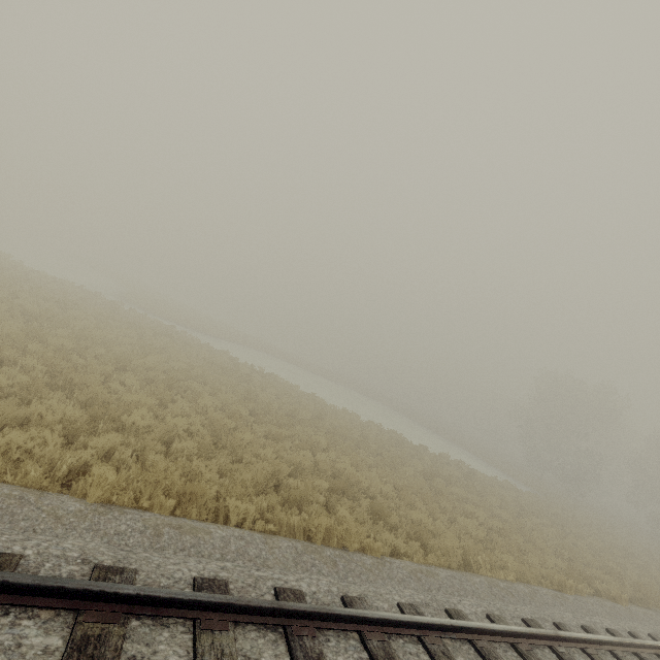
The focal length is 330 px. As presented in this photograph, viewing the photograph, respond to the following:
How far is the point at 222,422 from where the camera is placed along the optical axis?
972cm

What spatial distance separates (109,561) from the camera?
370 cm

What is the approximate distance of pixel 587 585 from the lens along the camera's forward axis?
11250 millimetres

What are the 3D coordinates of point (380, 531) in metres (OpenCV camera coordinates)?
(1.26, 5.07, 8.30)

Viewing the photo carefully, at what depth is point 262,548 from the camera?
5.30 m

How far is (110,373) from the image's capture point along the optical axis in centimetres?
1063

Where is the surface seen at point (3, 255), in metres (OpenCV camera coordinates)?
(-21.23, -4.86, 21.47)

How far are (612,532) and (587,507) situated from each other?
10449 millimetres

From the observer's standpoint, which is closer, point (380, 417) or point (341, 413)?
point (341, 413)

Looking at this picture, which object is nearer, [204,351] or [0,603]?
[0,603]

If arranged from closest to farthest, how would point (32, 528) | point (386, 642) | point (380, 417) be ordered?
1. point (32, 528)
2. point (386, 642)
3. point (380, 417)

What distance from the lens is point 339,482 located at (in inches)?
367

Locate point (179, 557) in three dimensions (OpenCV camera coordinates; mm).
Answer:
(-1956, 2964, 4301)

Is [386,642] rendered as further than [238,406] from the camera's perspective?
No

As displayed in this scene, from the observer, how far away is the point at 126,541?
4.24 metres

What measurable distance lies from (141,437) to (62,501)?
3364mm

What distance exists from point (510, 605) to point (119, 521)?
7856mm

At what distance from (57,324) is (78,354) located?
2.48 meters

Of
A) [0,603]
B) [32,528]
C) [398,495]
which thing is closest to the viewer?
[0,603]

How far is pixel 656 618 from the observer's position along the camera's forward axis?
10.6 metres

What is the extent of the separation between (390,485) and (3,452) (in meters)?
10.7
